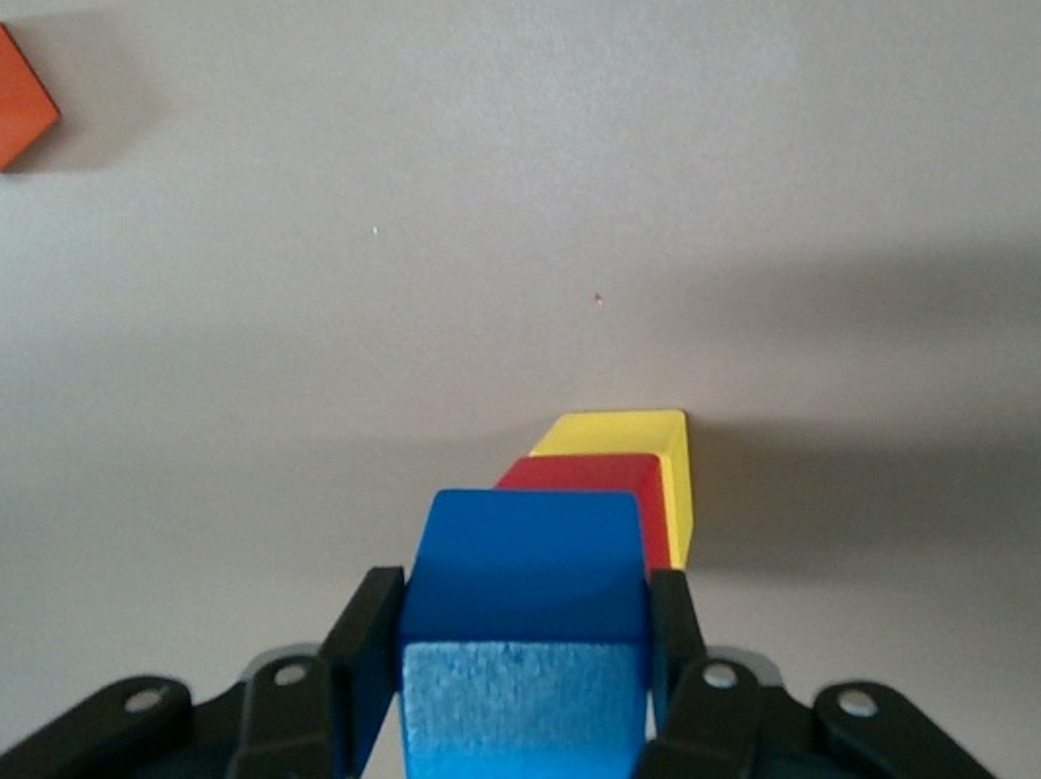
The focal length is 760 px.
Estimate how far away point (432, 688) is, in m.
0.133
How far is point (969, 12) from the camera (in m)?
0.241
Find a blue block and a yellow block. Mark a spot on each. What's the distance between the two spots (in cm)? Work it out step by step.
Blue block: pixel (526, 621), depth ≈ 13.6 cm
Yellow block: pixel (582, 432), depth ≈ 28.2 cm
Offset in the image plane ≈ 1.9 cm
Depth offset = 28.2 - 13.6 = 14.6 cm
Straight-line distance = sqrt(offset in the image plane^2 + depth offset^2) = sqrt(1.9^2 + 14.6^2) = 14.7 cm
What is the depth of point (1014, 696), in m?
0.287
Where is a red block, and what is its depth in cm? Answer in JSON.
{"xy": [565, 471], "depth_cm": 23.6}
